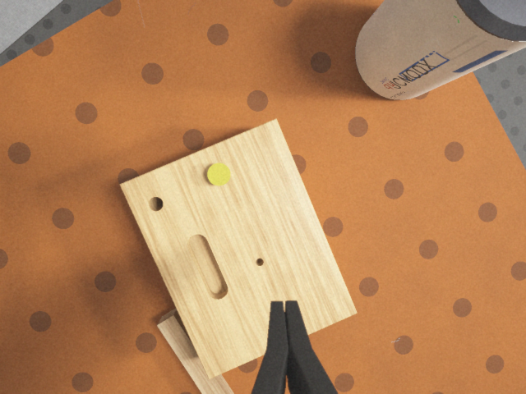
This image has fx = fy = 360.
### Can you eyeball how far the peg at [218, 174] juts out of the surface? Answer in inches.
around 0.3 in

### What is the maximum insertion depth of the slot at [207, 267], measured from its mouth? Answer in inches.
around 0.4 in

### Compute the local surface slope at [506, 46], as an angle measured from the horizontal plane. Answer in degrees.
around 90 deg

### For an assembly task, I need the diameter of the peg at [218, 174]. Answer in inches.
around 0.5 in

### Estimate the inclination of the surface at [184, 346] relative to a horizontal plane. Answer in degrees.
around 0 deg

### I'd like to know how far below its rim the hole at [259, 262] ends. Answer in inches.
around 0.3 in

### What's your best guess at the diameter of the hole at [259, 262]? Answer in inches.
around 0.2 in

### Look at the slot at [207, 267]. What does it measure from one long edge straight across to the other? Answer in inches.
around 0.5 in

